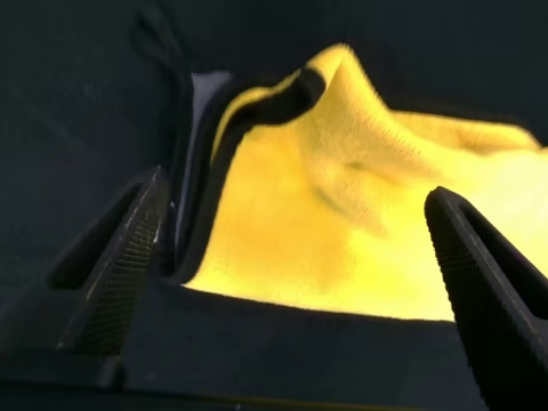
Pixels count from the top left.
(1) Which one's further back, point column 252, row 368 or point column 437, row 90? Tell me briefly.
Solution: Point column 437, row 90 lies farther out.
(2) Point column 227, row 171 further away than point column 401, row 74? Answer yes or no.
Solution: no
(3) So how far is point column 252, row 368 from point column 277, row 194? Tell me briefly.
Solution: Somewhere around 4 inches.
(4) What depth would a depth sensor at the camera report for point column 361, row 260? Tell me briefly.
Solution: Looks like 9 inches.
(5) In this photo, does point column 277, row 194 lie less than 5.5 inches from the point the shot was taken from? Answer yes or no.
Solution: no
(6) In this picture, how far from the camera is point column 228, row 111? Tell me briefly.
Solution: About 8 inches.
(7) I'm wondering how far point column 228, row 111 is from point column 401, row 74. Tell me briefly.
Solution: The distance is about 5 inches.
